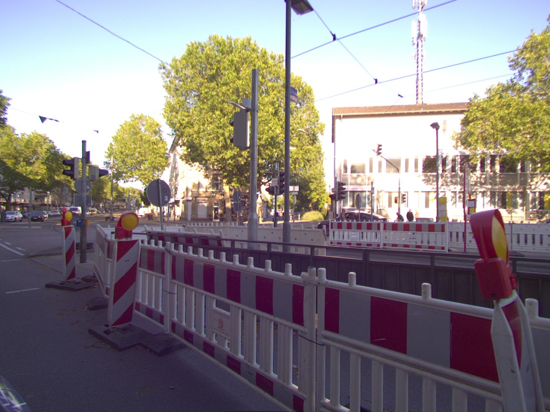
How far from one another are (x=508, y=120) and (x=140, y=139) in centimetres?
5069

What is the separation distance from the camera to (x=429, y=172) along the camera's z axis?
1571 inches

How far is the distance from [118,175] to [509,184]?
189 feet

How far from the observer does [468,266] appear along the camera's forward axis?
32.9ft

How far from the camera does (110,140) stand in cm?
6096

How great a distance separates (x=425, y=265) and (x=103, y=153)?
65.1 meters

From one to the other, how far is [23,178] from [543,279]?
2956 inches

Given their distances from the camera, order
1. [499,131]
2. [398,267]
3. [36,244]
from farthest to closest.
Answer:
[499,131] > [36,244] > [398,267]

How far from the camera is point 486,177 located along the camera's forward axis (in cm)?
3633

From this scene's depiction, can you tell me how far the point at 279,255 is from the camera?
6.58 metres

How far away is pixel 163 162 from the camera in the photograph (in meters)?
57.2

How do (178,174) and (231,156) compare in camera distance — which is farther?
(178,174)

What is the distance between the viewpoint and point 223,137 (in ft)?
112

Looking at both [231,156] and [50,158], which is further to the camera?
[50,158]

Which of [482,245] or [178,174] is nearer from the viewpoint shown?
[482,245]

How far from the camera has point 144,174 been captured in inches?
2292

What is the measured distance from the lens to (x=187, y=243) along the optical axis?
235 inches

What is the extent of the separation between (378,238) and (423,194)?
2681 centimetres

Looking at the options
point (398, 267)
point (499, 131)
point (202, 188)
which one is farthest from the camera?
point (202, 188)

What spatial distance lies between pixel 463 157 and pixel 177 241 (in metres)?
38.0

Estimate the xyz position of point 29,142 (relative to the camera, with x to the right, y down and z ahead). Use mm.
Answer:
(-46826, -11719, 63742)

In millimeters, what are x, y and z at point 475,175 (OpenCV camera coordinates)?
(20963, -3099, 36648)

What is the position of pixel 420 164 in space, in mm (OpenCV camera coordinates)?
(15630, -4329, 37363)
